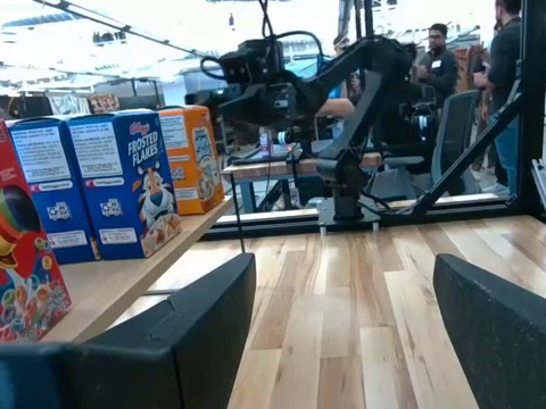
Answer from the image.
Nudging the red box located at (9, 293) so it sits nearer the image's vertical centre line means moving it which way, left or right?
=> Right
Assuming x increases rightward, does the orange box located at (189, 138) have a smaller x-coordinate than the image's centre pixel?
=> Yes
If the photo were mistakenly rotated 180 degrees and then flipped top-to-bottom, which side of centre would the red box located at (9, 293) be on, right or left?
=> Right
